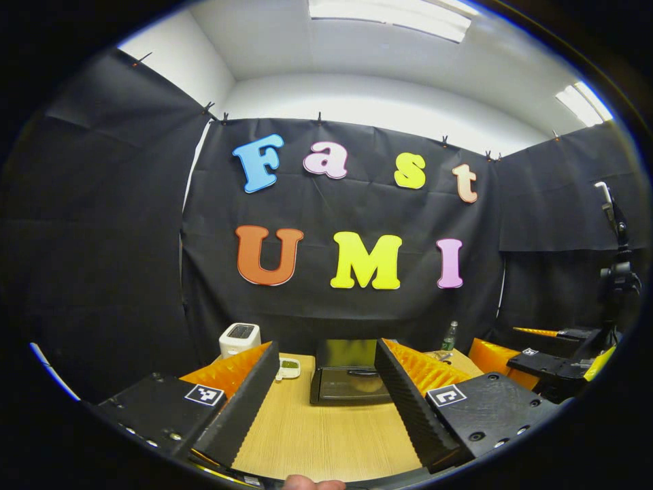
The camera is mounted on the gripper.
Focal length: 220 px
Seen from the camera, which is farther off, pixel (249, 326) or pixel (272, 350)?
a) pixel (249, 326) b) pixel (272, 350)

a) pixel (249, 326)

Please report the distance between the lens and pixel (397, 113).
a) 63.2 cm b) 106.1 cm c) 178.1 cm

b) 106.1 cm

How much distance separates the camera from pixel (328, 152)?
a) 98.4 cm b) 22.8 cm c) 11.0 cm d) 47.4 cm

a) 98.4 cm

what depth is pixel (215, 195) at
a) 86.9 cm b) 189.0 cm

a) 86.9 cm

What's the range from the camera to pixel (368, 203)?
a) 170.9 cm b) 97.8 cm

b) 97.8 cm

please estimate depth for pixel (508, 220)
a) 49.4 cm b) 89.1 cm c) 27.4 cm

b) 89.1 cm

